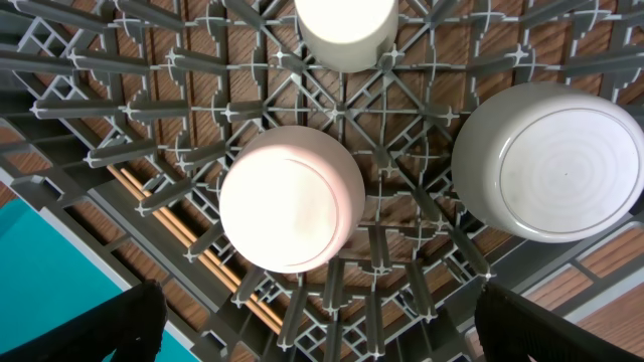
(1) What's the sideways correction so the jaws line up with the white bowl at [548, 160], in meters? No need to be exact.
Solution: 0.15m right
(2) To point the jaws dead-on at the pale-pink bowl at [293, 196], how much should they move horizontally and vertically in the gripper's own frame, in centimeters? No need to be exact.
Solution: 2cm left and 4cm down
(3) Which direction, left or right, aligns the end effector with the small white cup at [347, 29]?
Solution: right
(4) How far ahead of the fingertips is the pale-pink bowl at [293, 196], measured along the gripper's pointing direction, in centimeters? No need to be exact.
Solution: 13cm
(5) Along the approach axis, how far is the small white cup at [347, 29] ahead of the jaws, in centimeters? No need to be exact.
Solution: 13cm
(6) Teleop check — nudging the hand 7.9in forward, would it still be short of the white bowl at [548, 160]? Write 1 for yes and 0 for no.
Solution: 0
